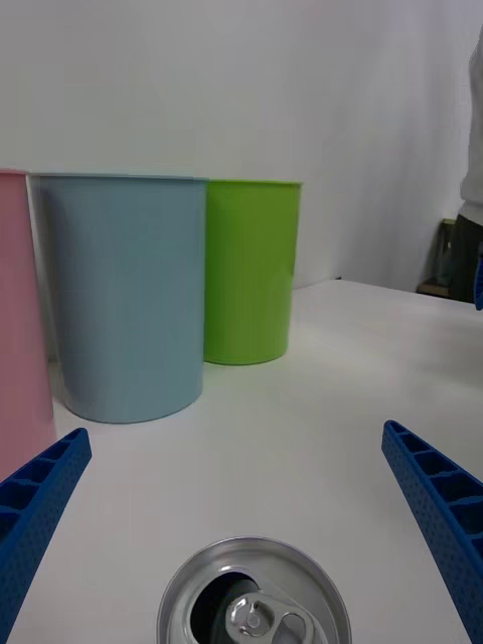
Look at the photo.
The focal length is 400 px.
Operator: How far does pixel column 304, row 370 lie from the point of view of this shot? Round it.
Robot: The range from the camera to pixel column 304, row 370 is 49 centimeters.
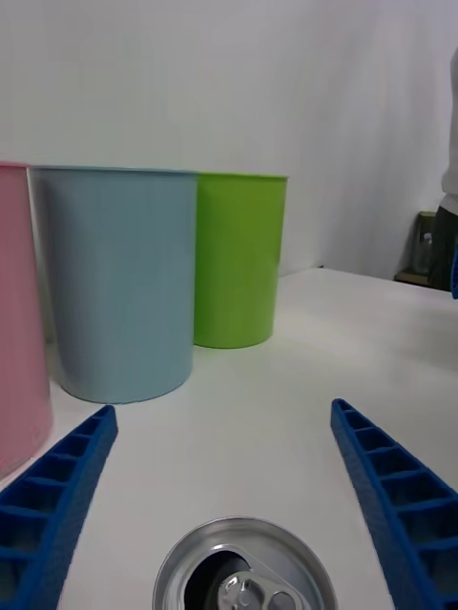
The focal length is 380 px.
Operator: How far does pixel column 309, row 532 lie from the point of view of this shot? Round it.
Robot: The range from the camera to pixel column 309, row 532 is 24 centimeters.
